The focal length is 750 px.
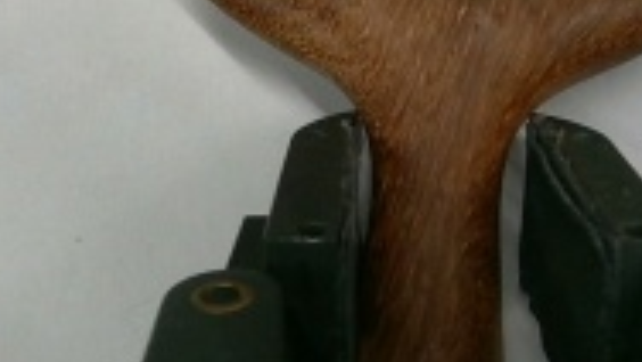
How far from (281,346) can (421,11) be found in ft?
0.151

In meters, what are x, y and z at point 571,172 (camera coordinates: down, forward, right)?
(-0.001, 0.079, 0.027)

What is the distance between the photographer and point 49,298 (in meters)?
0.115

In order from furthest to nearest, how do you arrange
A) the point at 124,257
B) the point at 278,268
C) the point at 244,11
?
the point at 124,257, the point at 244,11, the point at 278,268

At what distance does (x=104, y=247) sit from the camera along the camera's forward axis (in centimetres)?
11.5

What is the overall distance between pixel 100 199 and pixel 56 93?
1.8cm

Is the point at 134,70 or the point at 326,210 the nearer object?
the point at 326,210

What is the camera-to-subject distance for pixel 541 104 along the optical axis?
91 millimetres

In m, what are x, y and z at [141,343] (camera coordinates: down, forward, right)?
(0.024, 0.113, -0.026)

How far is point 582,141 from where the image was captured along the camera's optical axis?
0.085 m

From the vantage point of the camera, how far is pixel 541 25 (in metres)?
0.087

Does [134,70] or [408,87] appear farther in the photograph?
[134,70]

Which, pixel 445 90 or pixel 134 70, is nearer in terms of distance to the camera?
pixel 445 90

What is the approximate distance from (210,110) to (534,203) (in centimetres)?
5.3

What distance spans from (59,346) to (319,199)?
58 mm

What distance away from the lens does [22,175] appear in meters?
0.117

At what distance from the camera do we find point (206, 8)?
4.64 inches

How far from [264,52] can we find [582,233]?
0.061m

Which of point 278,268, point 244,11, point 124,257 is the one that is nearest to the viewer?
point 278,268

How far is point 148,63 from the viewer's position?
11.7cm

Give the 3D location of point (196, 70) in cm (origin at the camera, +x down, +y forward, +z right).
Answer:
(-1.7, 11.7, -1.9)

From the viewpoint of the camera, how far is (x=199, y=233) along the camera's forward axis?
113 mm
